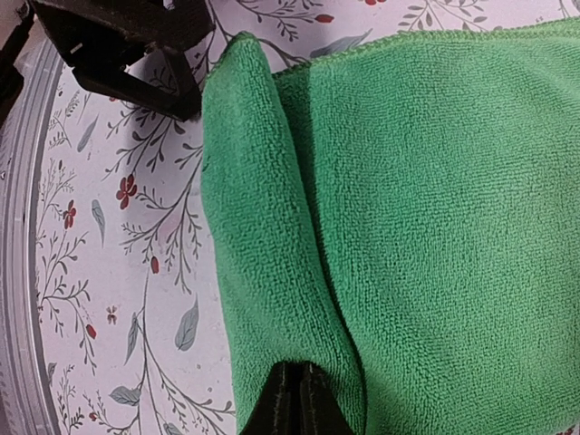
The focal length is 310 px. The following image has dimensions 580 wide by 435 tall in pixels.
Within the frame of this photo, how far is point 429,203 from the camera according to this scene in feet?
0.303

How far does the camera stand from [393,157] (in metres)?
0.099

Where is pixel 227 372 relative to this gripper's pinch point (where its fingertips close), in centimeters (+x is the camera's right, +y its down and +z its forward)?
(-2.9, 1.4, 2.4)

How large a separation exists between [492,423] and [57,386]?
0.845ft

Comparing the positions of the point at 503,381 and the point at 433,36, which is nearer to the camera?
the point at 503,381

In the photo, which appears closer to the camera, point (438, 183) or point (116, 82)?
point (438, 183)

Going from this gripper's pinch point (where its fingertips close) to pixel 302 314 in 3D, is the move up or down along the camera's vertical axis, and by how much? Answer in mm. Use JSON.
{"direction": "up", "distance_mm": 24}

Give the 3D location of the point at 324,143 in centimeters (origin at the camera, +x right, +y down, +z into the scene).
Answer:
(1.2, -2.5, 10.7)

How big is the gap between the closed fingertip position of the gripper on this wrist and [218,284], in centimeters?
4.8

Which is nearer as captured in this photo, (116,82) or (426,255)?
(426,255)

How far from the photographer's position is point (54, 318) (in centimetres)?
16.4

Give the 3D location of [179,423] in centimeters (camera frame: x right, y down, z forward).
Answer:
(-5.4, 10.2, 12.0)

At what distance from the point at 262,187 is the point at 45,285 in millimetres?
198

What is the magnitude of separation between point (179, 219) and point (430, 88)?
0.120 meters

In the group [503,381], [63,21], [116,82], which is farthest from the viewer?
[116,82]

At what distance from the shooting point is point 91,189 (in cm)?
16.7

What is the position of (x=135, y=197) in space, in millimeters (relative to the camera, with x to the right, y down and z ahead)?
(-84, -10, 151)

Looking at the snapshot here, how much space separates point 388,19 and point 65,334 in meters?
0.265

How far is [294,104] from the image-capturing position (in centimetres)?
11.4

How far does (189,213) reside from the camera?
13.7cm

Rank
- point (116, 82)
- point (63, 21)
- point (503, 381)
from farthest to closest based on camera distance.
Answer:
point (116, 82) > point (63, 21) > point (503, 381)

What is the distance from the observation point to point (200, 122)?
0.145 m

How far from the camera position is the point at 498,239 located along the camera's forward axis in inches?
3.21

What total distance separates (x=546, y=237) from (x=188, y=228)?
14.2cm

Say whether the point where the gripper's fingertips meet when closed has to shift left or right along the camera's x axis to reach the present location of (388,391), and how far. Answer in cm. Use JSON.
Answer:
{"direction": "right", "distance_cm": 2.9}

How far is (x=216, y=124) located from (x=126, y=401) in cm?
15.3

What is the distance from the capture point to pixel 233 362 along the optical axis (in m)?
0.098
